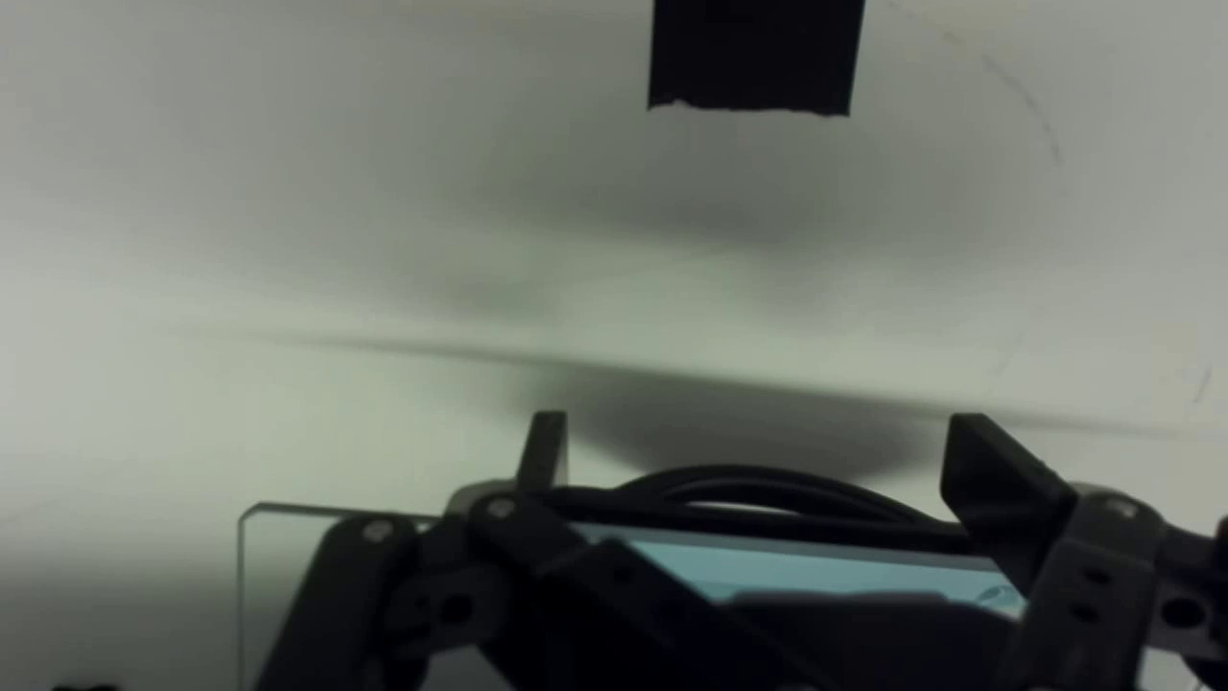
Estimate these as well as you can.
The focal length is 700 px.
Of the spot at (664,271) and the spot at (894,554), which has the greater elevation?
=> the spot at (894,554)
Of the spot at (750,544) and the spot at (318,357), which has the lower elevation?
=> the spot at (318,357)
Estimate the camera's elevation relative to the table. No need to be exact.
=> 7 in
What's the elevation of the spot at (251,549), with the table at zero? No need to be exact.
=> 2 in
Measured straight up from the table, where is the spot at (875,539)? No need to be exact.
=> 2 in
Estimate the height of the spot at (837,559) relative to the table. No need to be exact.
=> 2 in
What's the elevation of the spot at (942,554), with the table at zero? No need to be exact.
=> 2 in
